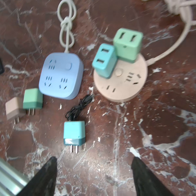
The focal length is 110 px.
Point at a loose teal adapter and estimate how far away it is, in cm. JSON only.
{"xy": [74, 133], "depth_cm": 22.3}
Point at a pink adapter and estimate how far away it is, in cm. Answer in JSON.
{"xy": [14, 108], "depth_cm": 28.2}
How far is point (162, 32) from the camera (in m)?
0.23
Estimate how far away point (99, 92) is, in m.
0.25
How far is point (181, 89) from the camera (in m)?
0.20
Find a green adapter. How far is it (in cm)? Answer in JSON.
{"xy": [32, 99], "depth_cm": 26.9}
